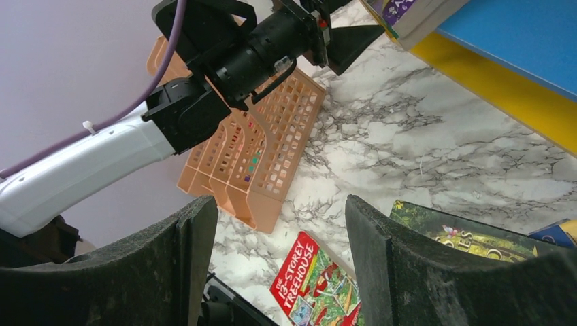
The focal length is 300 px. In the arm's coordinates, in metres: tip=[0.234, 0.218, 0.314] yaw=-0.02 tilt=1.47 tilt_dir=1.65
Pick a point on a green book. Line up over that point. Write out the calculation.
Green book: pixel (475, 238)
Going straight down, the gripper lands at: (467, 281)
Offset right in the image ≈ 0.042 m
Offset up in the image ≈ 0.019 m
Image right, in the arm's axes = (cos(yaw), sin(yaw)) = (cos(-0.02), sin(-0.02)) = (1.000, -0.020)
Image up, in the arm's axes = (-sin(yaw), cos(yaw)) = (0.020, 1.000)
Move = offset right × image right + offset up × image up = 0.042 × (1.000, -0.020) + 0.019 × (0.020, 1.000) = (0.042, 0.018) m
New position = tip + move = (0.234, 0.218) + (0.042, 0.018) = (0.276, 0.236) m
Distance to move = √(0.042² + 0.018²) = 0.046 m
Lined up before the move (within 0.02 m)? 0.046 ≥ 0.02, so no
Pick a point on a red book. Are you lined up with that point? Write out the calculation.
Red book: pixel (313, 288)
Going straight down, the gripper lands at: (467, 281)
Offset right in the image ≈ -0.213 m
Offset up in the image ≈ 0.015 m, after correcting for the viewing angle (in raw pixels, the point is below the landing spot)
Image right, in the arm's axes = (cos(yaw), sin(yaw)) = (cos(-0.02), sin(-0.02)) = (1.000, -0.020)
Image up, in the arm's axes = (-sin(yaw), cos(yaw)) = (0.020, 1.000)
Move = offset right × image right + offset up × image up = -0.213 × (1.000, -0.020) + 0.015 × (0.020, 1.000) = (-0.213, 0.019) m
New position = tip + move = (0.234, 0.218) + (-0.213, 0.019) = (0.021, 0.237) m
Distance to move = √((-0.213)² + 0.019²) = 0.214 m
Lined up (within 0.02 m)? 0.214 ≥ 0.02, so no
